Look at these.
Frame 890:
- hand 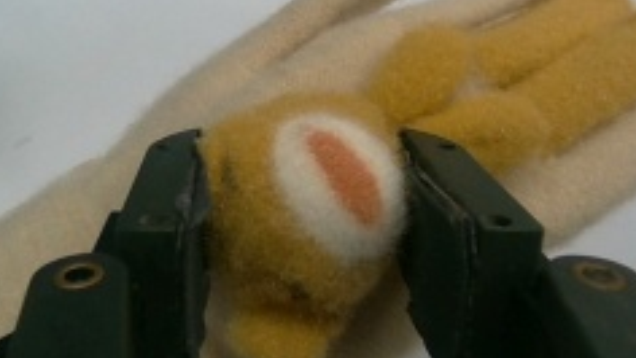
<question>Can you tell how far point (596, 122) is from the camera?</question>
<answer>approx. 12.7 centimeters</answer>
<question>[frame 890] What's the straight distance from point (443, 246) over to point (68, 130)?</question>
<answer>approx. 23.5 centimeters</answer>
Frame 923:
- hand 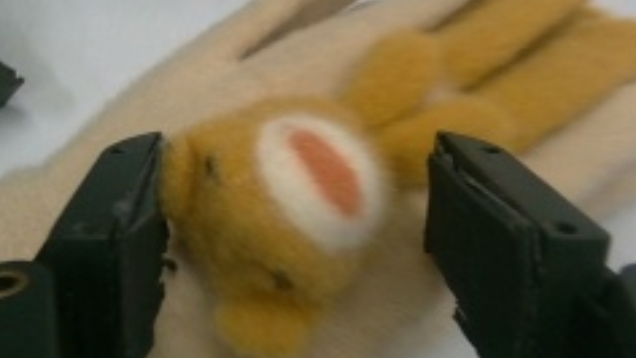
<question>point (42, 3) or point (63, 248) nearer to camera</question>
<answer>point (63, 248)</answer>
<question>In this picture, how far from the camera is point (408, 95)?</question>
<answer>approx. 12.4 centimeters</answer>
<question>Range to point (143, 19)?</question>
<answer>approx. 19.3 centimeters</answer>
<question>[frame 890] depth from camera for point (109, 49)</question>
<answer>approx. 30.0 centimeters</answer>
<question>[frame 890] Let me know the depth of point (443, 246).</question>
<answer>approx. 8.3 centimeters</answer>
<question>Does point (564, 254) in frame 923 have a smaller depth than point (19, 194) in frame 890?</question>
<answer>yep</answer>
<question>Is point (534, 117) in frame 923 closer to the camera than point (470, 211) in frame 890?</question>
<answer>nope</answer>
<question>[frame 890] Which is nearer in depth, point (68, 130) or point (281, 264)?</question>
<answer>point (281, 264)</answer>
